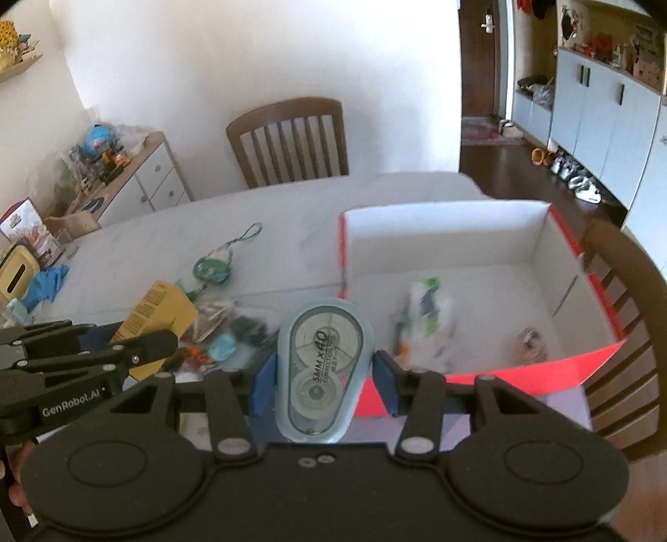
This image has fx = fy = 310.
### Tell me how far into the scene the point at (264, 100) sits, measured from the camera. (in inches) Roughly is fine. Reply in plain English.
Its depth is about 43 in.

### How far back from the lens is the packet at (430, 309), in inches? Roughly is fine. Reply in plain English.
Somewhere near 13 in.

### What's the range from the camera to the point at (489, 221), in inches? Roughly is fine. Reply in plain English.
Approximately 14 in.

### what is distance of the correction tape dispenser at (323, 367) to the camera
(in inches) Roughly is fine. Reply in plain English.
Close to 5 in.

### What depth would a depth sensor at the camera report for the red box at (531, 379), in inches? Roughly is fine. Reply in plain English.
Around 9 in.

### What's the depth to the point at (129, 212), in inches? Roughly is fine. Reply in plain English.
36 in or so.

